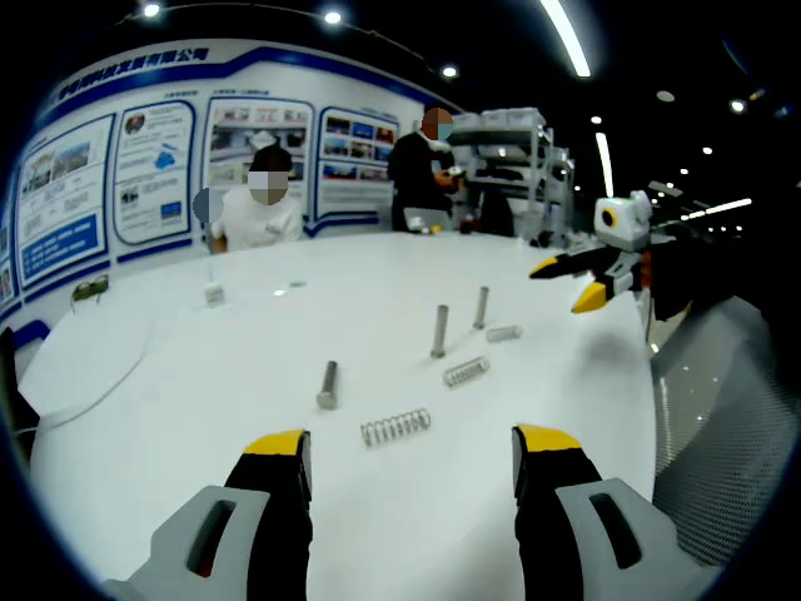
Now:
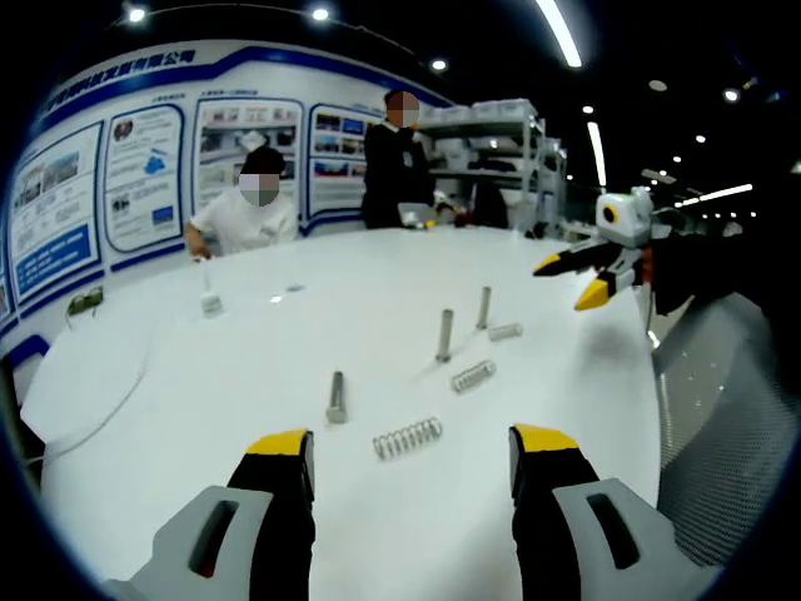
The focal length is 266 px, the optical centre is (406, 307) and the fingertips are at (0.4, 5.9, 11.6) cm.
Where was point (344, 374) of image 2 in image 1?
[338, 363]
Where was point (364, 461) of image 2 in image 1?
[354, 449]
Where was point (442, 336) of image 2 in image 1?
[437, 332]
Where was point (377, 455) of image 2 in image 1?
[364, 441]
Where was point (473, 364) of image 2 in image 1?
[467, 360]
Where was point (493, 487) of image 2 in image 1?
[494, 486]
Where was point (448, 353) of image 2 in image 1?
[443, 349]
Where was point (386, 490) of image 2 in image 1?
[377, 479]
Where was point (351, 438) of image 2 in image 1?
[341, 426]
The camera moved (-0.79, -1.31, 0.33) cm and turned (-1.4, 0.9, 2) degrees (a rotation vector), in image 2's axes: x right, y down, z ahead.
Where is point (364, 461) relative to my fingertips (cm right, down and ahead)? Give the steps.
Same point in image 1: (354, 449)
Lens distortion: too large to triangulate
Estimated depth ≈ 16.5 cm
Right of the camera ≈ -3.0 cm
Down from the camera ≈ 11.0 cm
From the fingertips = (right, down, depth) − fingertips = (-3.0, 11.0, 16.5) − (0.4, 5.9, 11.6) = (-3.4, 5.1, 4.9) cm
Between the fingers? no
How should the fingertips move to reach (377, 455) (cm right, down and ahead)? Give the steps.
Same point in image 1: (364, 441)
Lens distortion: too large to triangulate
Estimated depth ≈ 17.2 cm
Right of the camera ≈ -2.1 cm
Down from the camera ≈ 10.8 cm
From the fingertips = (right, down, depth) − fingertips = (-2.1, 10.8, 17.2) − (0.4, 5.9, 11.6) = (-2.5, 4.9, 5.6) cm
Between the fingers? no
